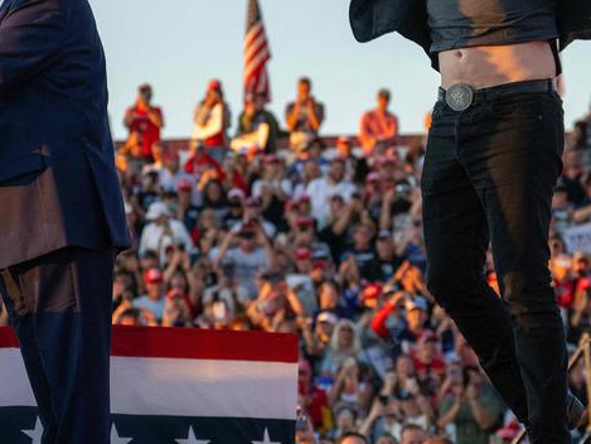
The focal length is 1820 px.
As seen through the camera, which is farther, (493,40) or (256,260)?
(256,260)

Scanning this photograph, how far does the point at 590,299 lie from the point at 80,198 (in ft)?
31.0

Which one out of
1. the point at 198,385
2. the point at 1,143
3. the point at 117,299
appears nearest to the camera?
the point at 1,143

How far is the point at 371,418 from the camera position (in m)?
12.6

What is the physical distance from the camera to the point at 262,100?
68.1ft

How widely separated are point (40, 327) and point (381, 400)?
8235mm

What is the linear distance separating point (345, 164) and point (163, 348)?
10251 mm

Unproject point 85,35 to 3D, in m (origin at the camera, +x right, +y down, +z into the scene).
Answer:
(-0.55, -0.49, 4.74)

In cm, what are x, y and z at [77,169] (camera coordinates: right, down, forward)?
(-56, -13, 463)

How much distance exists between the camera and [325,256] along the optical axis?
15.9 metres

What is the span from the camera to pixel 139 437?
22.6ft

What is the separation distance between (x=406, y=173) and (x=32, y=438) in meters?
10.3

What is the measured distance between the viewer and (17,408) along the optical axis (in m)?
6.72

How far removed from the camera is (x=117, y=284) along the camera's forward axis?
1529 centimetres

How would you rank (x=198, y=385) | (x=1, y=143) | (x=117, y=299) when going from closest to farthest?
1. (x=1, y=143)
2. (x=198, y=385)
3. (x=117, y=299)

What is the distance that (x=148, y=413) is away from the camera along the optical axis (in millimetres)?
6921

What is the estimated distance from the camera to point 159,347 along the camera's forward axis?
22.7 ft

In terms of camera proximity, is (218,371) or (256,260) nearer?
(218,371)

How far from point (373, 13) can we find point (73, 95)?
1.09 m

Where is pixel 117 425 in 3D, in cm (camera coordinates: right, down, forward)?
(-67, 76, 685)

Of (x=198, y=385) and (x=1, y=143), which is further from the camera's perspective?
(x=198, y=385)

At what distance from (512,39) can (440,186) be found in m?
0.48

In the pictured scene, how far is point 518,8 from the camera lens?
510 cm
